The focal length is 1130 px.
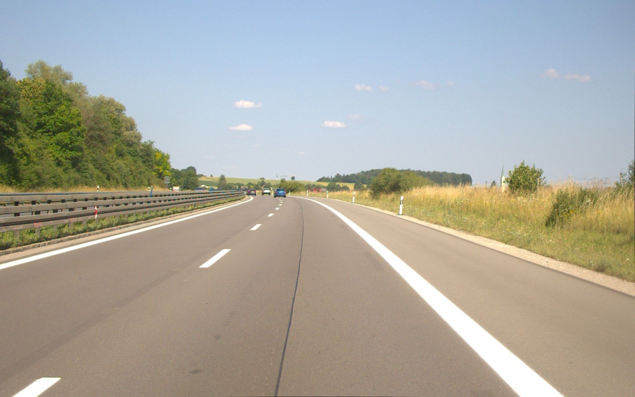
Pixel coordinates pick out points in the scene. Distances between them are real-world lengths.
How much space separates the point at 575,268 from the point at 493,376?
12.9 metres

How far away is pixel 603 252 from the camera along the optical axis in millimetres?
24084

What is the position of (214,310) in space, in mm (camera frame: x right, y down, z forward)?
(-1225, 1391, 13730)

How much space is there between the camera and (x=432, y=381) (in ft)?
29.1

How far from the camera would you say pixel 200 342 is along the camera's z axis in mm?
10929

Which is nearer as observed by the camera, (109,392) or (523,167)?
(109,392)

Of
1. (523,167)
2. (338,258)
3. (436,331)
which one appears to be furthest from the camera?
(523,167)

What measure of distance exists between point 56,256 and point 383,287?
9279 mm

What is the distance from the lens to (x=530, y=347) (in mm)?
10783

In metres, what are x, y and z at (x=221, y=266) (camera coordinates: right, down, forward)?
(-1.70, 1.30, 20.63)

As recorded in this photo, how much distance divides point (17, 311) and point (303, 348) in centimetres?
441

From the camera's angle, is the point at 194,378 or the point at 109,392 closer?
the point at 109,392

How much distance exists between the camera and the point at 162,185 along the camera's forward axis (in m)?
52.3

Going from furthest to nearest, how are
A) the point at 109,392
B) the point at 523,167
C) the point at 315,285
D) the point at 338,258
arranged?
the point at 523,167
the point at 338,258
the point at 315,285
the point at 109,392

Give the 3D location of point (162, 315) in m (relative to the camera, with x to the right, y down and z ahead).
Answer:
(-1.79, 1.40, 13.24)

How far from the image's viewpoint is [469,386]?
8.64 m

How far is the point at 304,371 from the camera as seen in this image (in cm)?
930

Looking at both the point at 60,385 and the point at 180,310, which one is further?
the point at 180,310

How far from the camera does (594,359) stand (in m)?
10.1

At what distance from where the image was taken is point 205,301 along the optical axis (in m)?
14.8

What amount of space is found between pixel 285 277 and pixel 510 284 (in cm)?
370

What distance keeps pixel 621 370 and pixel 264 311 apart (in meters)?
5.20

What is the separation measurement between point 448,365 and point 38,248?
1801 centimetres
